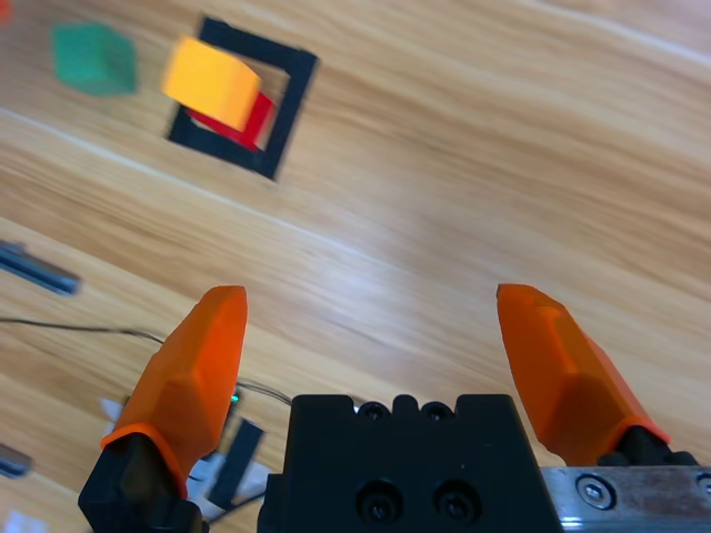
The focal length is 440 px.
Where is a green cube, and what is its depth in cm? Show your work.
Pixel: (94, 58)
Edge pixels: (94, 22), (94, 94)
Size in pixels = 94 − 22 = 72 px
Actual size ≈ 5.4 cm
Distance = focal length × actual size ÷ size in pixels = 440 × 5.4 ÷ 72 = 33.0 cm
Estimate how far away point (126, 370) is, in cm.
38.9
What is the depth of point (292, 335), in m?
0.365
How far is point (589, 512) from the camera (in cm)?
7.1
